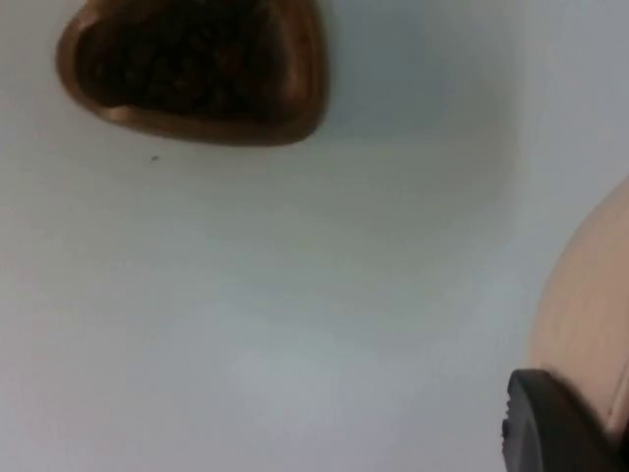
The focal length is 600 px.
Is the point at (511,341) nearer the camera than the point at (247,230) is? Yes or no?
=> No
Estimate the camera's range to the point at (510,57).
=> 0.277 metres
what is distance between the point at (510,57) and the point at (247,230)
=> 0.144 metres
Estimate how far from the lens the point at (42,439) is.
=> 0.238 metres
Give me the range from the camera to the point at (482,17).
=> 0.270 metres
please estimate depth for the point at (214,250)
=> 0.248 metres
